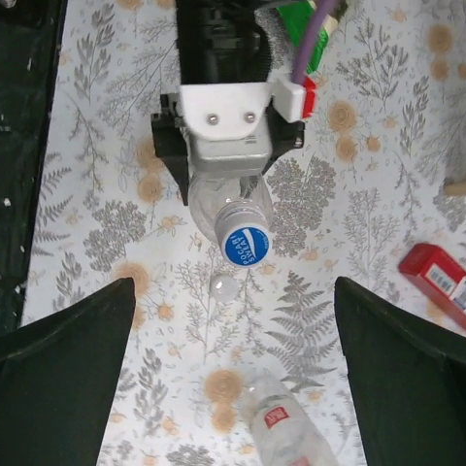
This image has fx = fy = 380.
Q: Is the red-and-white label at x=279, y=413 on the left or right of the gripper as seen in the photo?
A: right
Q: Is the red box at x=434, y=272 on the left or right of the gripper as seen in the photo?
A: right
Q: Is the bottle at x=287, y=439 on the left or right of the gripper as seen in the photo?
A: right
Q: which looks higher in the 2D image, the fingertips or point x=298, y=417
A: the fingertips
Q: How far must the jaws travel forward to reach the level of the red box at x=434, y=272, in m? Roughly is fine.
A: 0.19 meters
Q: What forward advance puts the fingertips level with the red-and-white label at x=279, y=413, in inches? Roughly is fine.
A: 1 inch
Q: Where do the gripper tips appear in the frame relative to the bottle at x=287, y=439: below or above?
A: above
